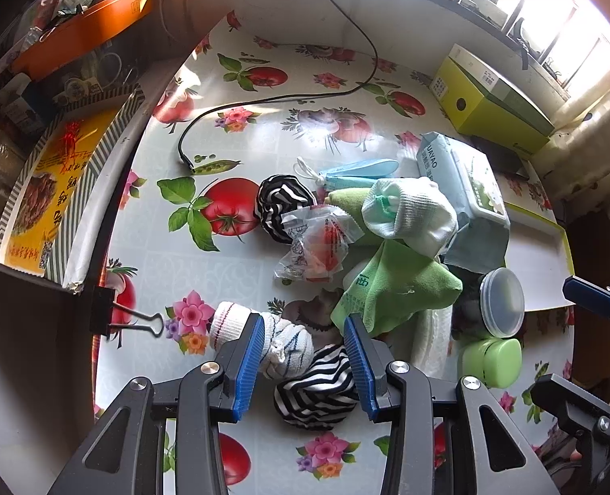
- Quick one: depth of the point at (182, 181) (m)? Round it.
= 0.24
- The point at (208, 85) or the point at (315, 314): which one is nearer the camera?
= point at (315, 314)
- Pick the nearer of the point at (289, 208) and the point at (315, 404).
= point at (315, 404)
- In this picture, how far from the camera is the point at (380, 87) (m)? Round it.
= 0.36
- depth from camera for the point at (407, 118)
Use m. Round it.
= 0.34
